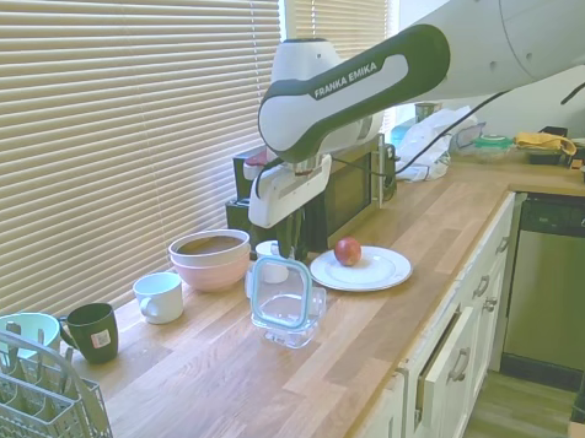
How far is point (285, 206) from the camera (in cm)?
75.3
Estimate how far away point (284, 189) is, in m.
0.736
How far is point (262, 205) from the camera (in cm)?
70.9
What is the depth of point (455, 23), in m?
0.444
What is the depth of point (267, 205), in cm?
70.6
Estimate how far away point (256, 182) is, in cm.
68.8
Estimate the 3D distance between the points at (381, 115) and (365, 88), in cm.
15.1
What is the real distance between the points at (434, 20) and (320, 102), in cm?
13.9
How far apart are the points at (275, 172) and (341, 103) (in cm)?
21.6
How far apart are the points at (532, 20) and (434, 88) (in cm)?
9.6
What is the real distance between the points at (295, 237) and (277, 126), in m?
0.289
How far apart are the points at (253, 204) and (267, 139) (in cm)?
14.0
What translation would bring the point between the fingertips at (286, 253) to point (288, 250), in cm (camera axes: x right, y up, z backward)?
0.2, 0.3, 1.7
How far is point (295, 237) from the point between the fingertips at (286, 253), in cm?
3.6
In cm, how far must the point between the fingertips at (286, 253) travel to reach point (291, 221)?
7.4
